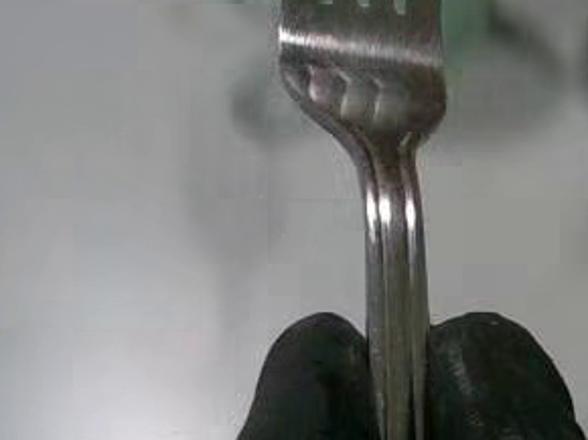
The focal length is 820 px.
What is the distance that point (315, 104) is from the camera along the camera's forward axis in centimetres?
11.9

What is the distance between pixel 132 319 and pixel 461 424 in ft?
0.43

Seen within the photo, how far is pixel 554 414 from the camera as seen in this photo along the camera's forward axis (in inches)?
2.78

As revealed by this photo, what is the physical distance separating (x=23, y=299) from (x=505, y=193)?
128 millimetres

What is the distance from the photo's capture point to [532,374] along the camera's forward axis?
0.252ft

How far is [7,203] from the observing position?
0.719 feet

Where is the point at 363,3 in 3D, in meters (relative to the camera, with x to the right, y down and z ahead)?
(0.010, -0.031, 0.123)

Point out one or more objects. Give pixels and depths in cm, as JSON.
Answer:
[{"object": "fork", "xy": [372, 114], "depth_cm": 11.7}]

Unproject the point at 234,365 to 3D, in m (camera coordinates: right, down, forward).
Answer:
(-0.013, 0.033, 0.183)

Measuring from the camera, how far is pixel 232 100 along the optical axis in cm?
25.0

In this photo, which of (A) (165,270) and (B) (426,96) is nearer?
(B) (426,96)

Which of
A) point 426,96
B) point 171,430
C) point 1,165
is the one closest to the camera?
point 426,96

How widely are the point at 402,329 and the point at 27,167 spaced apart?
0.16m

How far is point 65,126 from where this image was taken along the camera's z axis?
0.24 metres

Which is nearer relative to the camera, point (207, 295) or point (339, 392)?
point (339, 392)

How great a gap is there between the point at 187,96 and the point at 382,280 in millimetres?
165

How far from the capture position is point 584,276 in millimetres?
201

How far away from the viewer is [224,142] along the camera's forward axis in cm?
23.6
